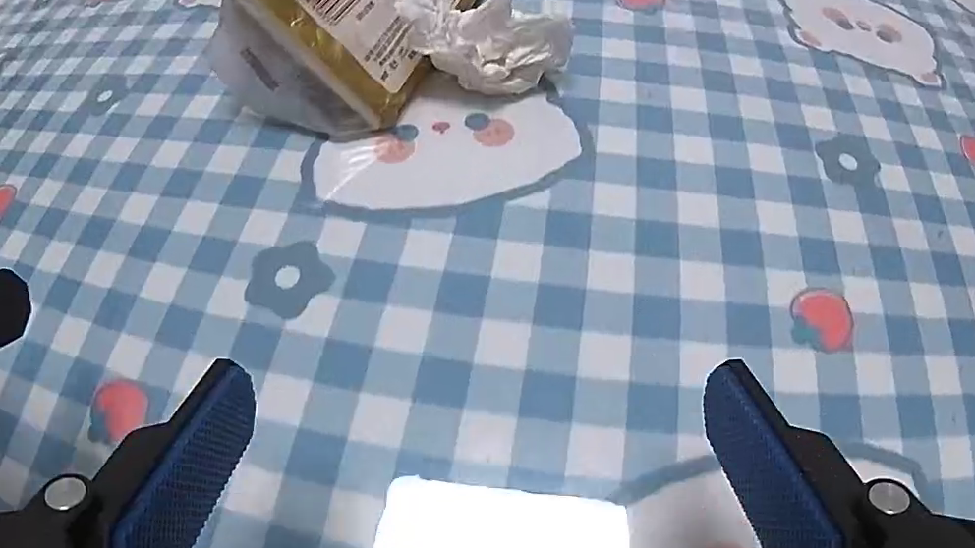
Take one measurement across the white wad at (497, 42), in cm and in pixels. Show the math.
Actual size ≈ 6.2 cm
Edges: (409, 40), (570, 44)
Size in the image = √((570 - 409)² + (44 - 40)²) = 161 px
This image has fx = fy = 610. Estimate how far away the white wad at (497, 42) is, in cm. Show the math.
Distance = focal length × actual size / size in the image = 610 × 6.2 / 161 = 23.5 cm
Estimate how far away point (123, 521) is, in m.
0.06
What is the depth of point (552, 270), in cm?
18.9
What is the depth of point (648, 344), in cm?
17.1
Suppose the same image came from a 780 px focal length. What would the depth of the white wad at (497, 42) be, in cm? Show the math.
Distance = focal length × actual size / size in the image = 780 × 6.2 / 161 = 30.0 cm
